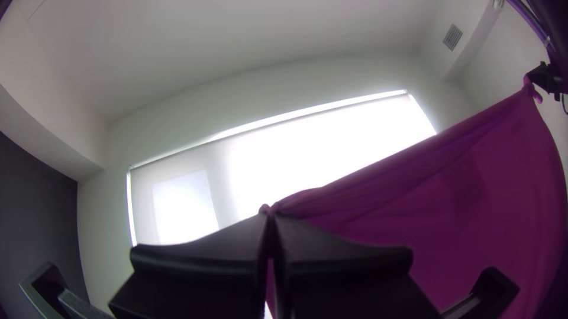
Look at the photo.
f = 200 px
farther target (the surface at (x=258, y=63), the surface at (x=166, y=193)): the surface at (x=258, y=63)
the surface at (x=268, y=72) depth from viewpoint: 122.0 centimeters
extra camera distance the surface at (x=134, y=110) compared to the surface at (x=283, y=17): 27.5 centimeters
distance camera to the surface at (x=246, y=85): 119.0 centimeters
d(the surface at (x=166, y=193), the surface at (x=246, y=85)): 78.2 centimeters
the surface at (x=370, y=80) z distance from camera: 116.3 centimeters
